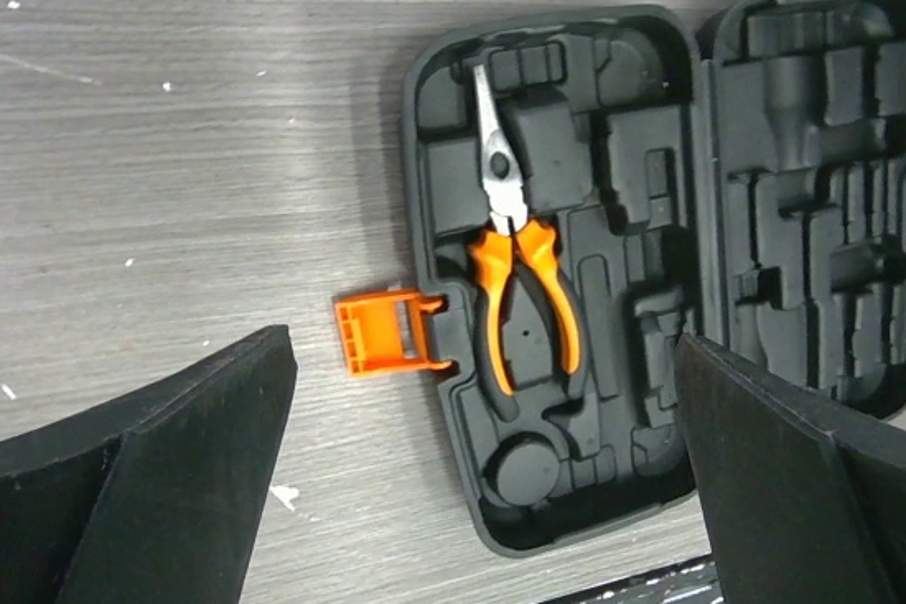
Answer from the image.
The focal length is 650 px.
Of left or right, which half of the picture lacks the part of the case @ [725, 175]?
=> left
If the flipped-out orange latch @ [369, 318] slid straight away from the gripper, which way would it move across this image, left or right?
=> left
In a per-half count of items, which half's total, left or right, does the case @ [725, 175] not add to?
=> left
